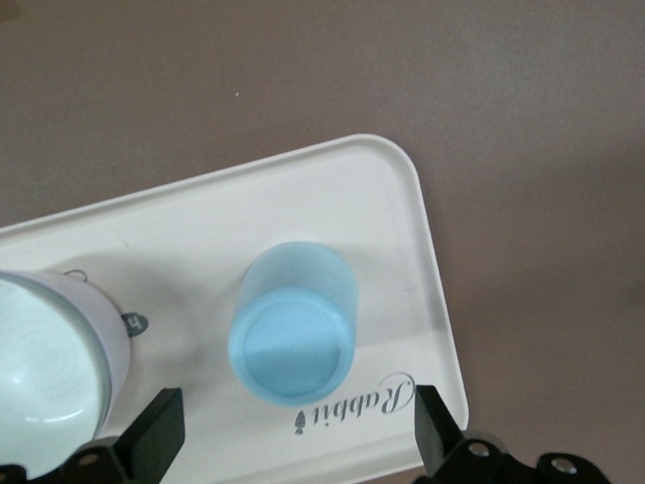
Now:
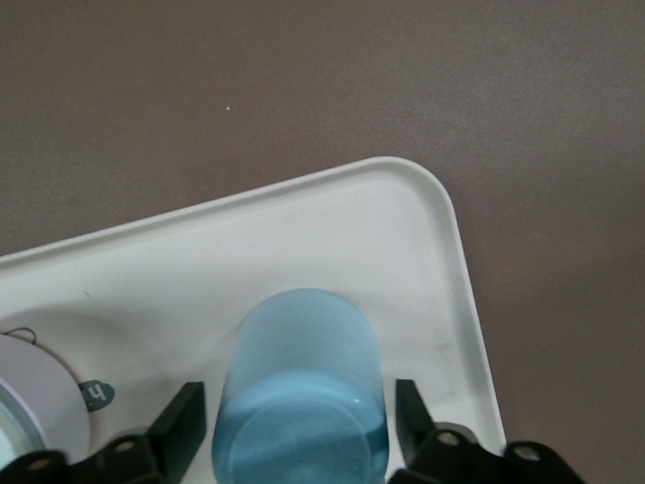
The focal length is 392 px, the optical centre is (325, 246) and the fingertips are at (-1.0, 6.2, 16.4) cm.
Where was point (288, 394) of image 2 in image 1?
[283, 302]
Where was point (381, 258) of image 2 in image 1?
[360, 217]
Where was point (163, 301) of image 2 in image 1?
[186, 250]
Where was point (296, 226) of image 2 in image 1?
[292, 190]
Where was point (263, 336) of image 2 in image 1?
[265, 271]
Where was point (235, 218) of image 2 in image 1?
[243, 183]
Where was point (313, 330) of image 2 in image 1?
[303, 266]
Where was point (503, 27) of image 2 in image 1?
[464, 26]
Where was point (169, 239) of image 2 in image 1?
[190, 200]
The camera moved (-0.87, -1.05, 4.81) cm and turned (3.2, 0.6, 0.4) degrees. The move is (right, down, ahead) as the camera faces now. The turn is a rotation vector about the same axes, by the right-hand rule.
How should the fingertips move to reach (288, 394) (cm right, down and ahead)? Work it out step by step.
In image 1: (283, 302)
Lens distortion: small
With the camera's turn undone = (283, 302) rotated by (-3.2, -0.6, -0.4) degrees = (279, 325)
Shift in y = 325 − 394 = -69 px
Pixels from centre = 325 − 246 = 79 px
Depth = (focal length × move down − pixels from centre × move ahead) / shift = (392 × (-1.05) − 79 × 4.81) / (-69) = (-411.6 − 379.99) / (-69) = -791.59 / (-69) = 11.5 cm
Right of the camera = (x − centre x) × depth / focal length = (288 − 325) × 11.5 / 392 = -1.1 cm
Down from the camera = (y − centre y) × depth / focal length = (394 − 246) × 11.5 / 392 = 4.3 cm
From the fingertips = (right, down, depth) − fingertips = (-1.1, 4.3, 11.5) − (-1.0, 6.2, 16.4) = (-0.1, -1.9, -4.9) cm
Would the fingertips close on that exact spot? no
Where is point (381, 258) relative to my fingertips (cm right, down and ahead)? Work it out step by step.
In image 1: (360, 217)
Lens distortion: small
With the camera's turn undone = (360, 217) rotated by (-3.2, -0.6, -0.4) degrees = (356, 239)
Shift in x = 356 − 381 = -25 px
Pixels from centre = 356 − 325 = 31 px
Depth = (focal length × move right − pixels from centre × move ahead) / shift = (392 × (-0.87) − 31 × 4.81) / (-25) = (-341.04 − 149.11) / (-25) = -490.15 / (-25) = 19.6 cm
Right of the camera = (x − centre x) × depth / focal length = (381 − 325) × 19.6 / 392 = 2.8 cm
Down from the camera = (y − centre y) × depth / focal length = (258 − 246) × 19.6 / 392 = 0.6 cm
From the fingertips = (right, down, depth) − fingertips = (2.8, 0.6, 19.6) − (-1.0, 6.2, 16.4) = (3.8, -5.6, 3.2) cm
Would the fingertips close on that exact spot? no
